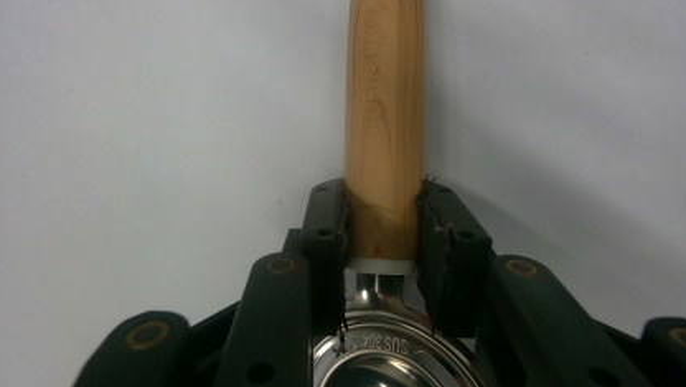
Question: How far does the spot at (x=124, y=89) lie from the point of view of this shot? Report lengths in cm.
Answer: 12.7 cm

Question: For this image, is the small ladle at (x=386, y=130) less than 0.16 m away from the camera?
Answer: yep

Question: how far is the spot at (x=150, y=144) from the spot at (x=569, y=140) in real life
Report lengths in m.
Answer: 0.138 m

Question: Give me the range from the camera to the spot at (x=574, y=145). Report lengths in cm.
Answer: 10.9 cm

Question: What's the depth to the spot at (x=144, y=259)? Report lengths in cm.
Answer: 12.4 cm

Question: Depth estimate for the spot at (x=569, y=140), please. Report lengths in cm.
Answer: 10.9 cm

